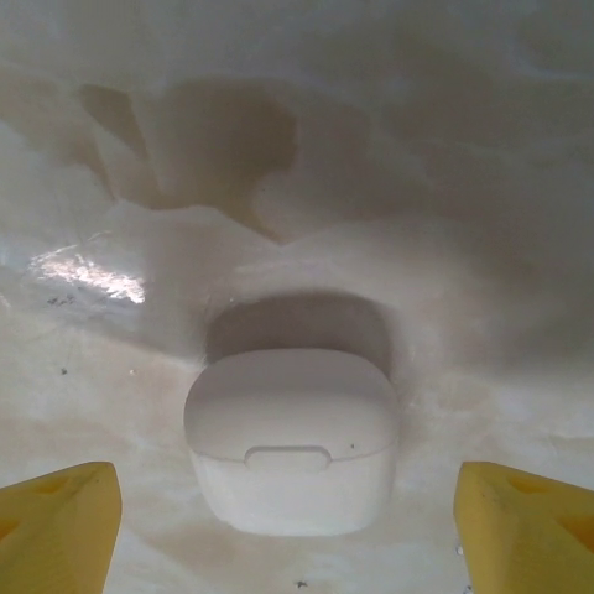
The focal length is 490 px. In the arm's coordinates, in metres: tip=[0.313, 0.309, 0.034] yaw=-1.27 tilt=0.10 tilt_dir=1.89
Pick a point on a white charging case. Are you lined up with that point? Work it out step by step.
White charging case: at (291, 427)
Going straight down, the gripper lands at: (289, 474)
Offset right in the picture ~ 0.000 m
Offset up in the picture ~ 0.010 m
Picture right, in the arm's axes = (cos(yaw), sin(yaw)) = (cos(-1.27), sin(-1.27)) = (0.296, -0.955)
Picture up, in the arm's axes = (-sin(yaw), cos(yaw)) = (0.955, 0.296)
Move = offset right * picture right + offset up * picture up = 0.000 * (0.296, -0.955) + 0.010 * (0.955, 0.296) = (0.010, 0.003) m
Goal = tip + move = (0.313, 0.309) + (0.010, 0.003) = (0.323, 0.312) m
Length of the move = sqrt(0.010**2 + 0.003**2) = 0.010 m
Lined up (within 0.02 m)? 0.010 < 0.02, so yes
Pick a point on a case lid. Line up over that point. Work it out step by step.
Case lid: at (305, 401)
Going straight down, the gripper lands at: (289, 474)
Offset right in the picture ~ 0.003 m
Offset up in the picture ~ 0.015 m
Picture right, in the arm's axes = (cos(yaw), sin(yaw)) = (cos(-1.27), sin(-1.27)) = (0.296, -0.955)
Picture up, in the arm's axes = (-sin(yaw), cos(yaw)) = (0.955, 0.296)
Move = offset right * picture right + offset up * picture up = 0.003 * (0.296, -0.955) + 0.015 * (0.955, 0.296) = (0.015, 0.002) m
Goal = tip + move = (0.313, 0.309) + (0.015, 0.002) = (0.328, 0.311) m
Length of the move = sqrt(0.015**2 + 0.002**2) = 0.015 m
Already lined up (within 0.02 m)? 0.015 < 0.02, so yes
